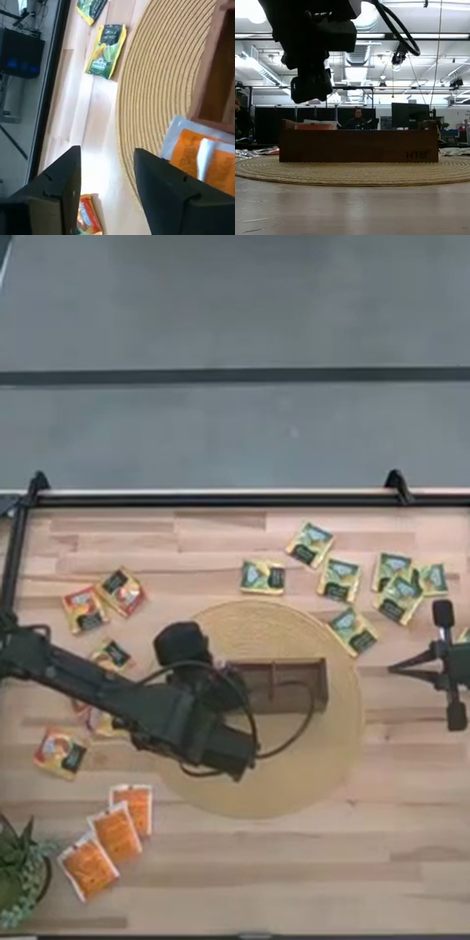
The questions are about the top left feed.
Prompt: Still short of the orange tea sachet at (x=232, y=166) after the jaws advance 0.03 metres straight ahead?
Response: No

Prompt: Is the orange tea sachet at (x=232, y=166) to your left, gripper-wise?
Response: No

